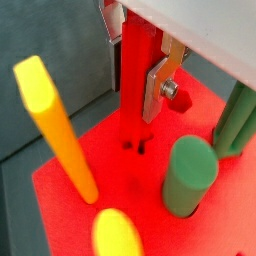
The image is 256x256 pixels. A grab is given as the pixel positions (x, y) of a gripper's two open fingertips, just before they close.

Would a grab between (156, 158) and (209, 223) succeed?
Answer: Yes

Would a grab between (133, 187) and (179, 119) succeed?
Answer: No

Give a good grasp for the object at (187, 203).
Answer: [[156, 162], [216, 207]]

